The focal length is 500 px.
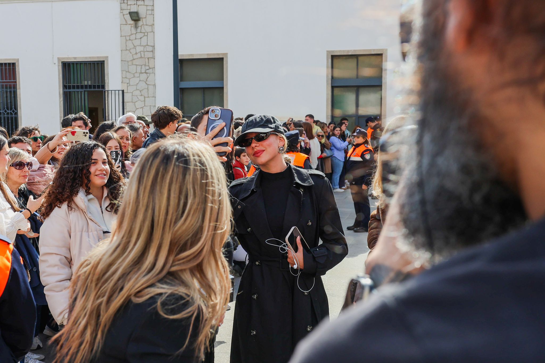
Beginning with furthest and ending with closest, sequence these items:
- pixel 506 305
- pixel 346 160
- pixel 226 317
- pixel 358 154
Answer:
pixel 346 160 → pixel 358 154 → pixel 226 317 → pixel 506 305

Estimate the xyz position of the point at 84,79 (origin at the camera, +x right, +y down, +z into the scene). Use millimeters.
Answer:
(-6106, -3301, 16062)

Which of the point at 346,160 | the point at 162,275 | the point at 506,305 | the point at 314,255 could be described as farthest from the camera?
the point at 346,160

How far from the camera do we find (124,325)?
4.63ft

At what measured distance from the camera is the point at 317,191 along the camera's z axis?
3088mm

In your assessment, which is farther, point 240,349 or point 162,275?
point 240,349

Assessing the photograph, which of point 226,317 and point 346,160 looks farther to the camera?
point 346,160

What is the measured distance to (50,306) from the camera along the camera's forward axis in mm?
2973

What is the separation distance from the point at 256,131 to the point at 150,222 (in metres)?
1.59

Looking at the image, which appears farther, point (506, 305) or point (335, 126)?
point (335, 126)

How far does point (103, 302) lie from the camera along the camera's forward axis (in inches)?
57.3

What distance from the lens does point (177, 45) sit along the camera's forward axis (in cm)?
1243

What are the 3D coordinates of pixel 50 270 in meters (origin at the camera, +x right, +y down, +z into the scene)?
(-1.33, 0.54, 2.98)

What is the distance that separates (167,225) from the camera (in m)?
1.60

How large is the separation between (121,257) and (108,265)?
0.05m

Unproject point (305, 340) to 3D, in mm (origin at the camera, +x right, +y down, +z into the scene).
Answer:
(33, 162, 503)

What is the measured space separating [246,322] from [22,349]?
1.25 meters

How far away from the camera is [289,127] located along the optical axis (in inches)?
444

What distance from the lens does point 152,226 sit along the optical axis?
162 cm

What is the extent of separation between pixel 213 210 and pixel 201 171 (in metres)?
0.14

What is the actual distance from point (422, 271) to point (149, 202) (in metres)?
1.26

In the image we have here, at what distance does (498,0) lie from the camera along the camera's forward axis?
1.55ft

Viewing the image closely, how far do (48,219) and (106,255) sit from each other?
181 cm
